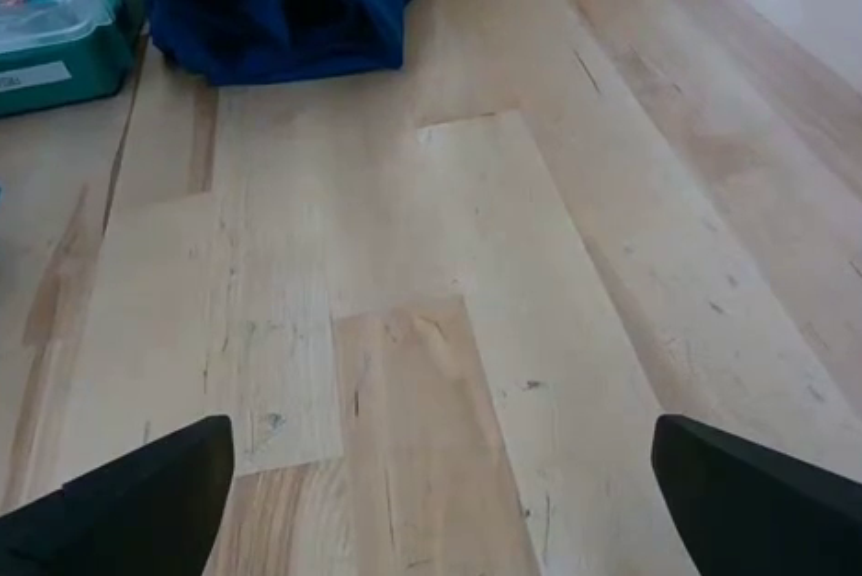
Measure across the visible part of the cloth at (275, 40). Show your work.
Actual size ≈ 12.1 cm
Edges: (153, 40), (403, 40)
Size in pixels = 403 - 153 = 250 px
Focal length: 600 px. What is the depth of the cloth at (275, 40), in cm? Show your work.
Distance from the camera = focal length · actual size / size in pixels = 600 · 12.1 / 250 = 29.0 cm
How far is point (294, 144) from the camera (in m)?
0.26
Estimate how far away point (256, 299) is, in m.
0.20
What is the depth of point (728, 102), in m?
0.23
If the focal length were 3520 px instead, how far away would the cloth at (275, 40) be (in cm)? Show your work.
Distance from the camera = focal length · actual size / size in pixels = 3520 · 12.1 / 250 = 170.4 cm
